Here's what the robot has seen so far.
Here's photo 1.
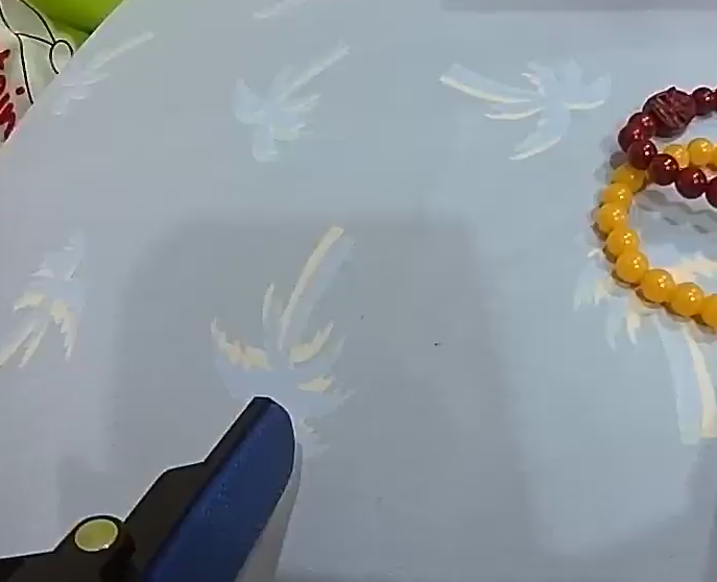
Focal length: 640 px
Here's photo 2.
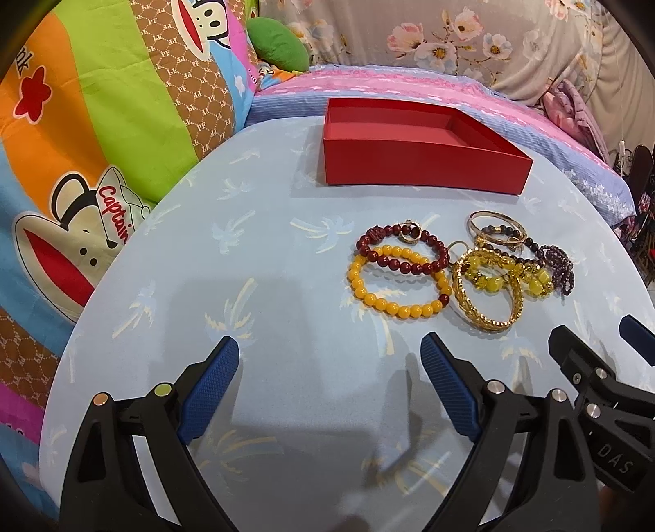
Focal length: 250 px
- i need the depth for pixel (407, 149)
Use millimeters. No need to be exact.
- 207 millimetres.
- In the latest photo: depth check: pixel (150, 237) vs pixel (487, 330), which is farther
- Pixel (150, 237).
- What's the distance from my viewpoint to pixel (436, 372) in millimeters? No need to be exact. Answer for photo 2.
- 94 millimetres.
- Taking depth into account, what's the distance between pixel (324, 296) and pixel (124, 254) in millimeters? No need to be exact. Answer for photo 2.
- 208 millimetres.
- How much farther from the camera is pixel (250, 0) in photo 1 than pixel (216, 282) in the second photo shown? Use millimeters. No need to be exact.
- 83 millimetres.
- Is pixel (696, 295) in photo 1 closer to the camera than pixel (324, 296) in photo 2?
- Yes.
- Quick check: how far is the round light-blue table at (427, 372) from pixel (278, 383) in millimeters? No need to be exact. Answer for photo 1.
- 34 millimetres.
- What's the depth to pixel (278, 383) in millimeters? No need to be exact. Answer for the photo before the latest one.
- 145 millimetres.
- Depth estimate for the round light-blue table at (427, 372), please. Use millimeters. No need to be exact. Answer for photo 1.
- 137 millimetres.
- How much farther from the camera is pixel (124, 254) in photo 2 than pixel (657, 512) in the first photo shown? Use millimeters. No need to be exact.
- 86 millimetres.
